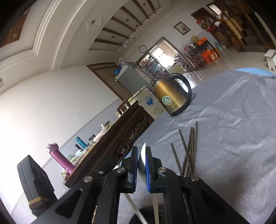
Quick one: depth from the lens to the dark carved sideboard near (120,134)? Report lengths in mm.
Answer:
751
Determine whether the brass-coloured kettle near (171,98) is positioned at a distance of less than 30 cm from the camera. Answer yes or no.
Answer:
No
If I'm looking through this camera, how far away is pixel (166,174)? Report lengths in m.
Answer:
0.074
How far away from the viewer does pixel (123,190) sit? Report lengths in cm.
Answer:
6.8
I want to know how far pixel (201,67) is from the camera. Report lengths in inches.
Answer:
126.8
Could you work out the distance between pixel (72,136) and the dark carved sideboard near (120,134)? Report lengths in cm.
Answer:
112.2
